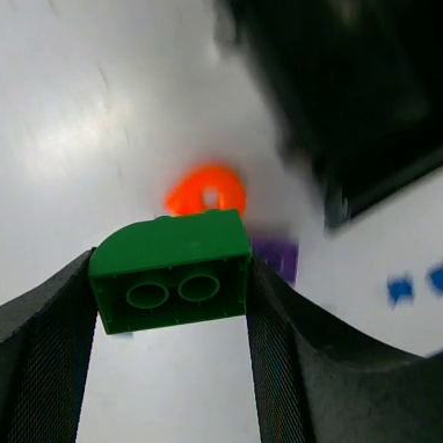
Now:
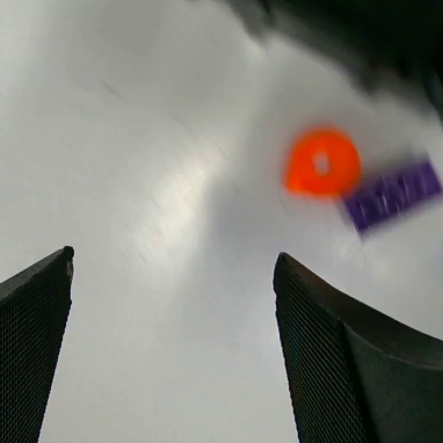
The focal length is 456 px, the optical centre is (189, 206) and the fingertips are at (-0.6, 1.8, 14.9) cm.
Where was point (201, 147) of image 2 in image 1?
[109, 117]
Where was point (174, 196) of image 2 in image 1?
[57, 145]
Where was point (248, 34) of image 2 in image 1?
[215, 38]
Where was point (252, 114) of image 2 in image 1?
[175, 115]
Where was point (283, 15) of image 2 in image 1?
[252, 45]
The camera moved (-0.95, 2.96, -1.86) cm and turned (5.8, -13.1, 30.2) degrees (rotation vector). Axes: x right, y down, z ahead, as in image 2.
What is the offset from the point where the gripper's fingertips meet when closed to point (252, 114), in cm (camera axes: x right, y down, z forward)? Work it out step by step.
Match in image 1: (175, 115)
Lens distortion: small
Corrected for the turn = (175, 115) rotated by (-5.8, 13.1, -30.2) degrees = (243, 152)
Parallax in y = 152 - 114 = 38 px
Pixels from centre = 152 - 206 = -54 px
Depth = (focal length * move down - pixels from centre * move ahead) / parallax = (456 * 2.96 - (-54) * (-1.86)) / 38 = (1349.76 - 100.44) / 38 = 1249.32 / 38 = 32.9 cm
Right of the camera = (x - centre x) * depth / focal length = (252 - 189) * 32.9 / 456 = 4.5 cm
Down from the camera = (y - centre y) * depth / focal length = (114 - 206) * 32.9 / 456 = -6.6 cm
From the fingertips = (right, down, depth) - fingertips = (4.5, -6.6, 32.9) - (-0.6, 1.8, 14.9) = (5.1, -8.4, 18.0) cm
Is that point where the fingertips would close? no
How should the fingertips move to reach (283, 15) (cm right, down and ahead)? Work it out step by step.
Match in image 1: (252, 45)
Lens distortion: small
Corrected for the turn = (252, 45) rotated by (-5.8, 13.1, -30.2) degrees = (274, 52)
Parallax in y = 52 - 15 = 37 px
Pixels from centre = 52 - 206 = -154 px
Depth = (focal length * move down - pixels from centre * move ahead) / parallax = (456 * 2.96 - (-154) * (-1.86)) / 37 = (1349.76 - 286.44) / 37 = 1063.32 / 37 = 28.7 cm
Right of the camera = (x - centre x) * depth / focal length = (283 - 189) * 28.7 / 456 = 5.9 cm
Down from the camera = (y - centre y) * depth / focal length = (15 - 206) * 28.7 / 456 = -12.0 cm
From the fingertips = (right, down, depth) - fingertips = (5.9, -12.0, 28.7) - (-0.6, 1.8, 14.9) = (6.5, -13.8, 13.8) cm
Is that point where the fingertips would close? no
